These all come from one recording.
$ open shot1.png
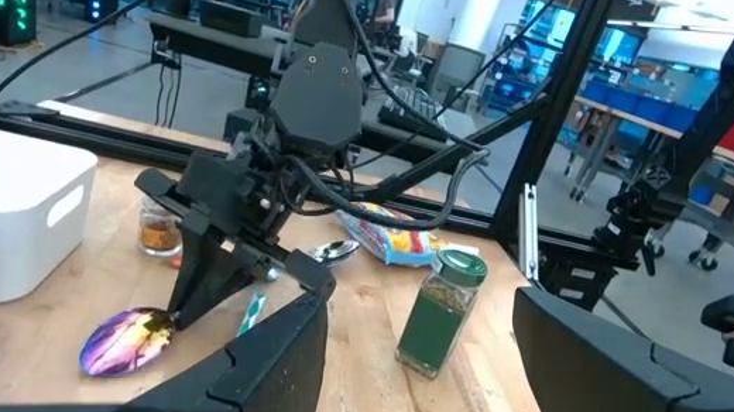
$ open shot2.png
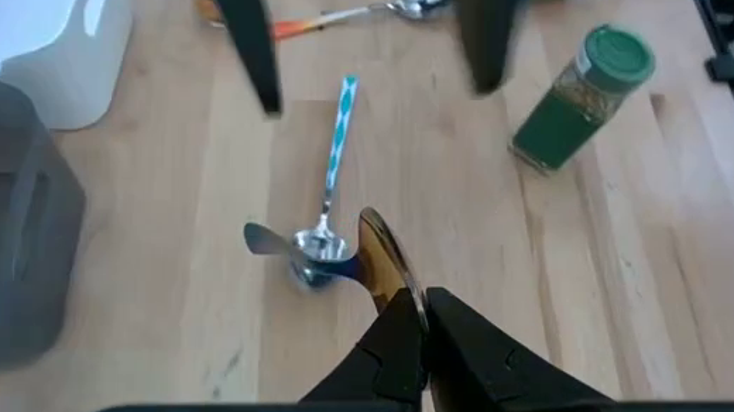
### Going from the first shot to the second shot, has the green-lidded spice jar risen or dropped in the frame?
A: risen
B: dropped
A

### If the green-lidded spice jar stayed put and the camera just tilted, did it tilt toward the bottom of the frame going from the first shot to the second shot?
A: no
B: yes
B

